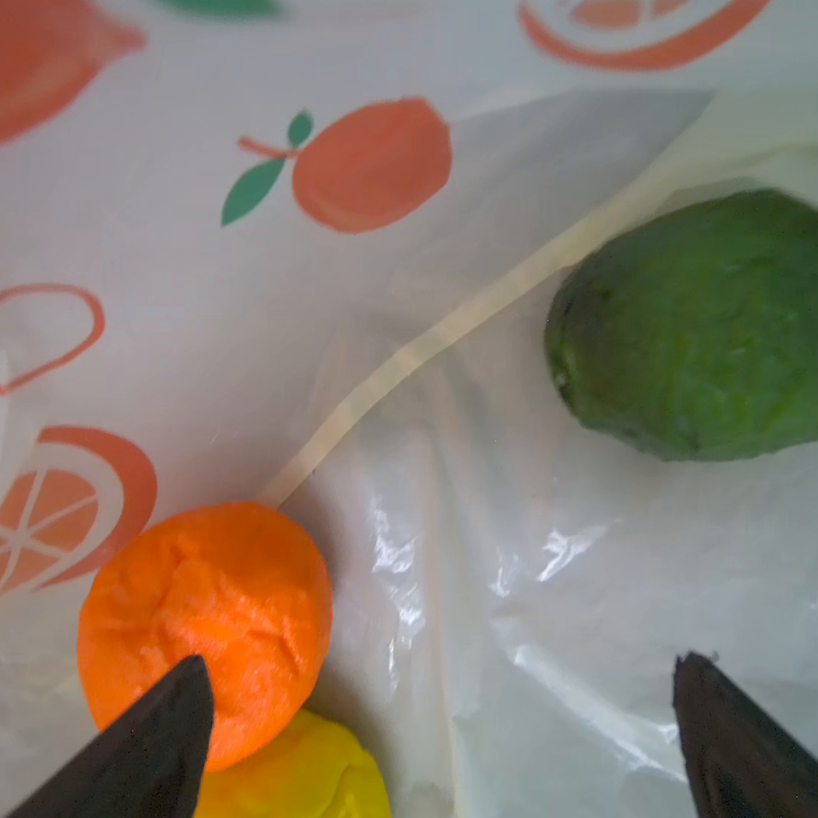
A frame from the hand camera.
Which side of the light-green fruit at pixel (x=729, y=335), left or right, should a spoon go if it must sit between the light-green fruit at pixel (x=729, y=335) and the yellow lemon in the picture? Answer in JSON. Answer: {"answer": "left"}
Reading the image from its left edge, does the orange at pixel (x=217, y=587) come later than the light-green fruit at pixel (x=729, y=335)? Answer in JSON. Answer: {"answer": "no"}
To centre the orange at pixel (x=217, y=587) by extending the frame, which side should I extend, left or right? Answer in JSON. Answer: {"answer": "left"}
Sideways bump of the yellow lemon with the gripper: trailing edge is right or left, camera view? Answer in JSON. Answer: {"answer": "right"}
